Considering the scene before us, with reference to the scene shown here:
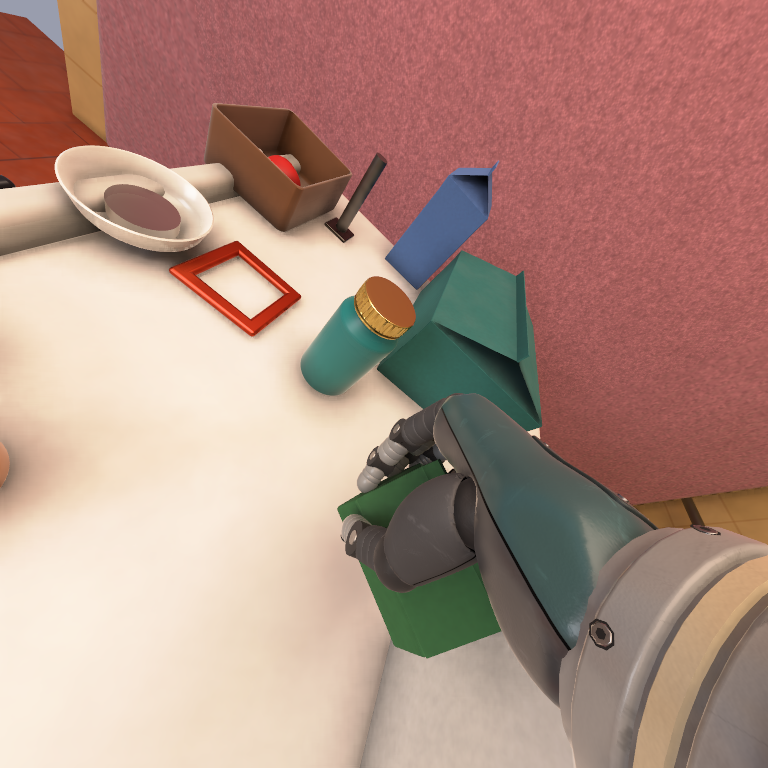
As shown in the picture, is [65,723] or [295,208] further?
[295,208]

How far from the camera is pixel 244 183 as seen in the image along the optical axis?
373mm

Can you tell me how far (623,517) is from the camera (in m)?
0.066

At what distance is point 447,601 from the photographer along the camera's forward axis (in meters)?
0.151

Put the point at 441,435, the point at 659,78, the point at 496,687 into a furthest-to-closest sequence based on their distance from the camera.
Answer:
the point at 659,78 → the point at 496,687 → the point at 441,435

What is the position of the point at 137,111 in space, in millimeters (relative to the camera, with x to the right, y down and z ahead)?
(-834, -922, 965)

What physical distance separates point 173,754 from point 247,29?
1.293 metres

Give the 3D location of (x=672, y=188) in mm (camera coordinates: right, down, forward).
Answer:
(687, -466, 679)

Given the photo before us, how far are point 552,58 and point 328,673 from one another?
3.540ft

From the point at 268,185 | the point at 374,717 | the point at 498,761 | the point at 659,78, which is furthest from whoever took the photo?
the point at 659,78

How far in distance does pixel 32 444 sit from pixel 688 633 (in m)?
0.293

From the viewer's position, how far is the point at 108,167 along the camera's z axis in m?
0.268

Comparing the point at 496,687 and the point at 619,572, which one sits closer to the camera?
the point at 619,572

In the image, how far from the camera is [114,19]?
2.699 ft

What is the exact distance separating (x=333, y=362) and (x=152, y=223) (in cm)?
21.4

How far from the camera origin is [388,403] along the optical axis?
0.376 meters

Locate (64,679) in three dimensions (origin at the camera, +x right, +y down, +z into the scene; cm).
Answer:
(-16.3, 15.1, 14.6)

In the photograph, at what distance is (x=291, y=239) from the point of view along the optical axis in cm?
41.2

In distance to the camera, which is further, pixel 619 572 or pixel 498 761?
pixel 498 761

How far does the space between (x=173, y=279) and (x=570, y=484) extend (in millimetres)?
350

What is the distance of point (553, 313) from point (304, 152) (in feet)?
2.797

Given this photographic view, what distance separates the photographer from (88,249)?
245 mm

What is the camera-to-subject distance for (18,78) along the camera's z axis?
1182mm
